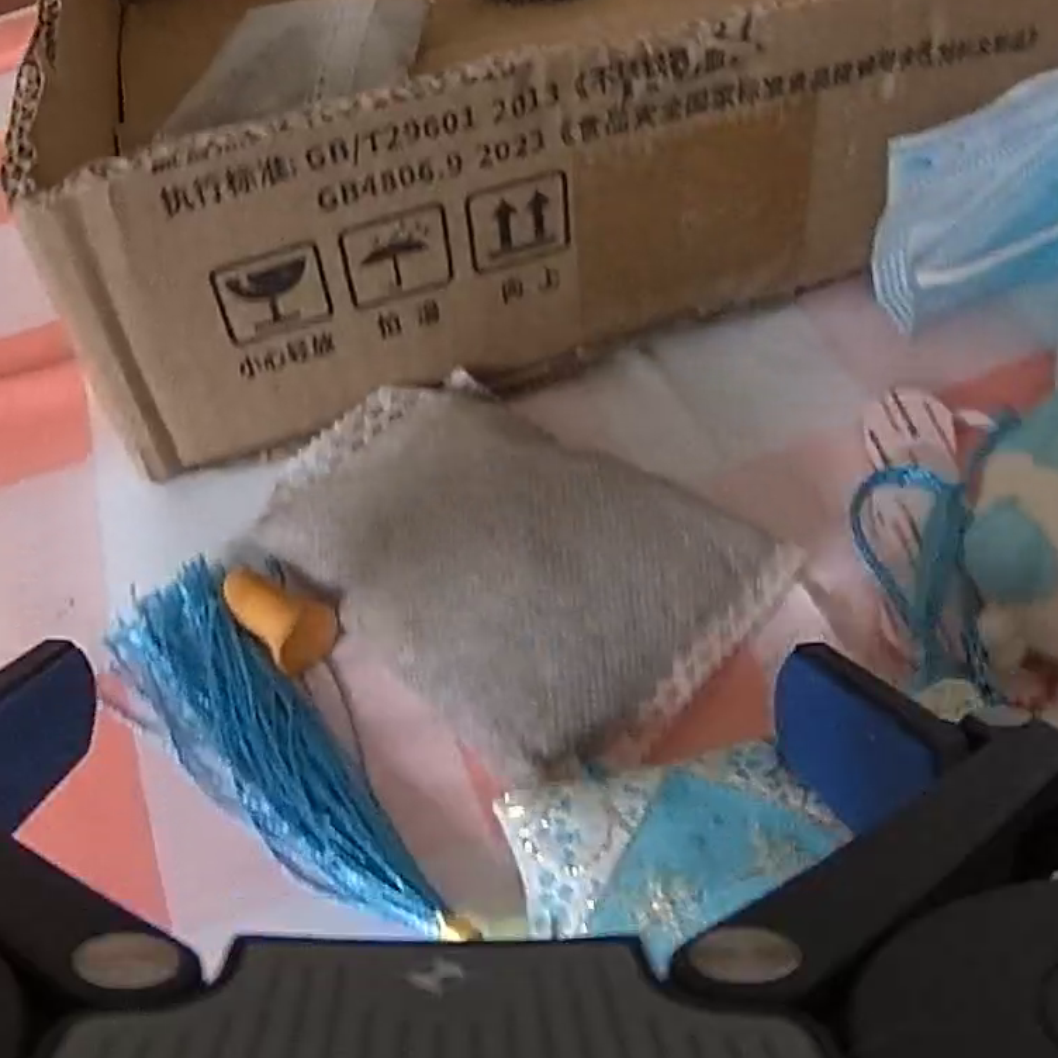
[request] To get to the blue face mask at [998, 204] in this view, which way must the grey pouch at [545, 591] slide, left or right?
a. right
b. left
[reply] a
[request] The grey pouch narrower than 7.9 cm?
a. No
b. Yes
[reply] b
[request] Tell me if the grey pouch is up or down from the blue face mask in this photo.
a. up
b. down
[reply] b
